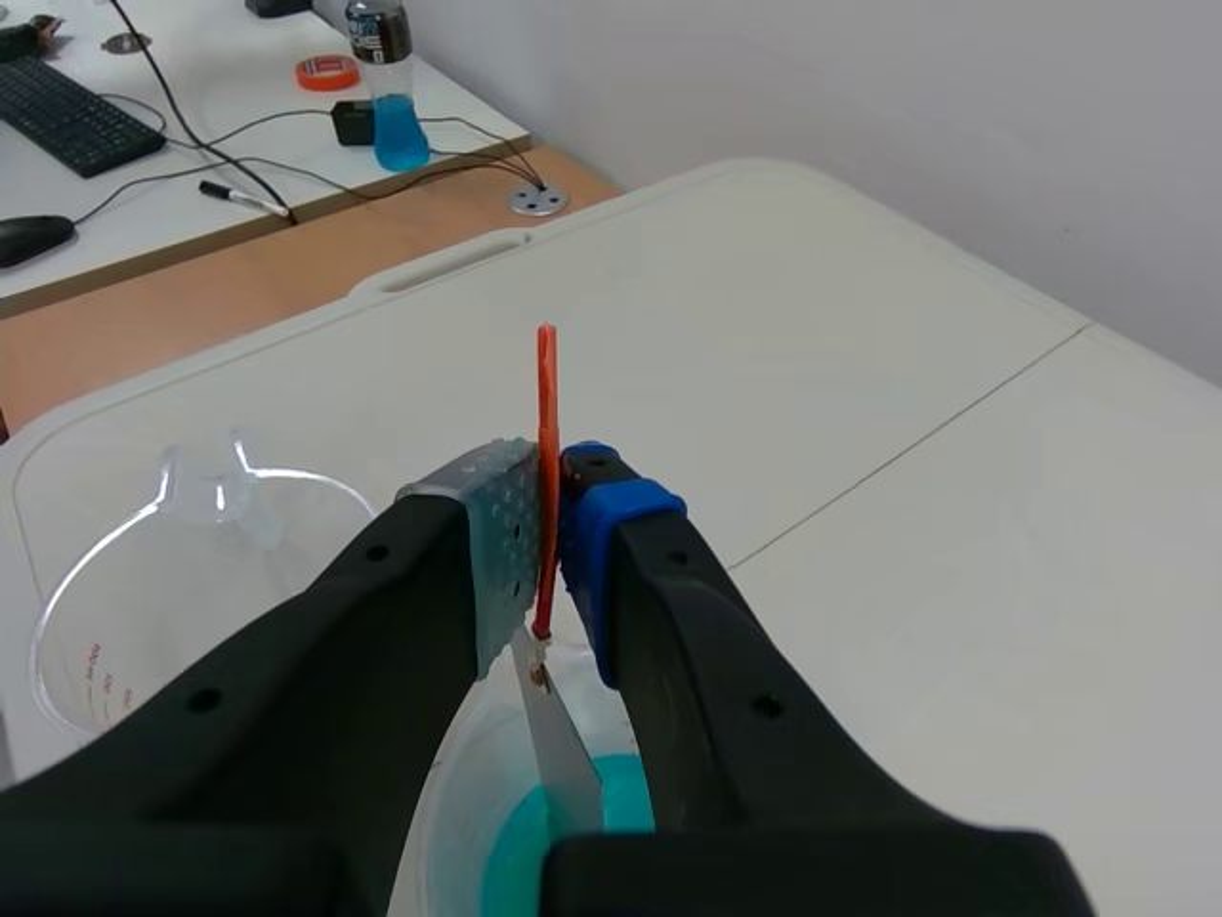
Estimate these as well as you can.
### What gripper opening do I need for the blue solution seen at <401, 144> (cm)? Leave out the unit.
5.8

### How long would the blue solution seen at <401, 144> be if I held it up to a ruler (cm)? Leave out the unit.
8.6

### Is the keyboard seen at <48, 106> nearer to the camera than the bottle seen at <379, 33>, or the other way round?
bottle

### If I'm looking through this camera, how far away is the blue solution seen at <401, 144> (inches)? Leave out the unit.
36.4

